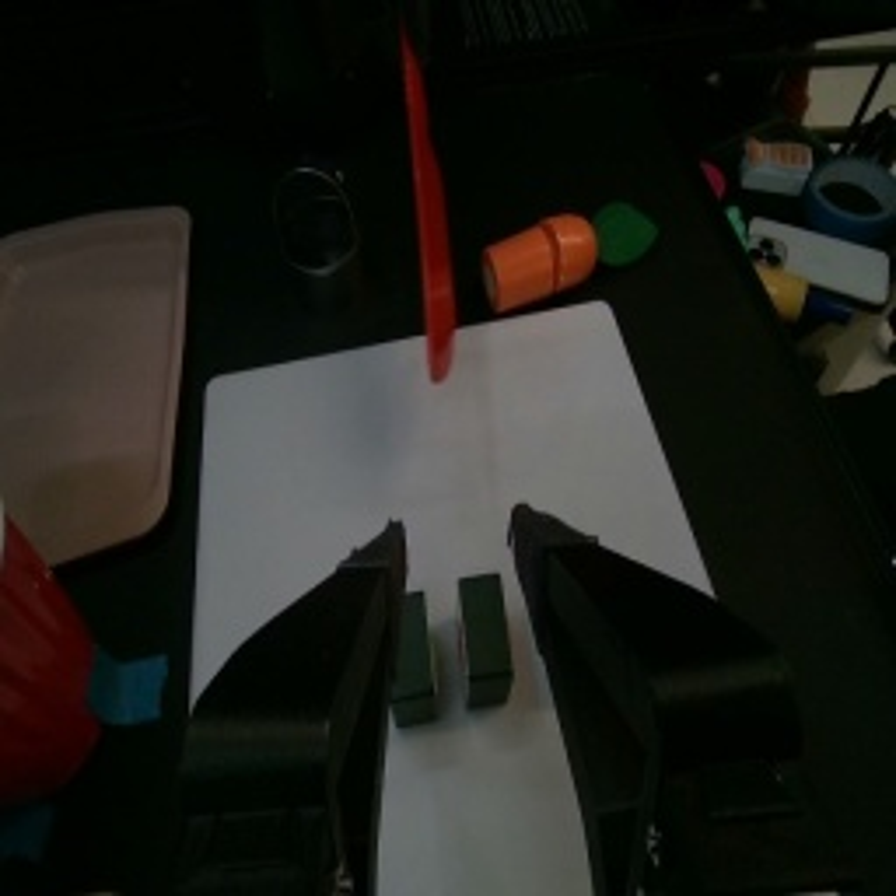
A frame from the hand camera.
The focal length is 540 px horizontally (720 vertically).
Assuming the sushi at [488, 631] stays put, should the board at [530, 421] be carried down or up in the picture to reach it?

down

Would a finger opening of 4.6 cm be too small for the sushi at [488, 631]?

nope

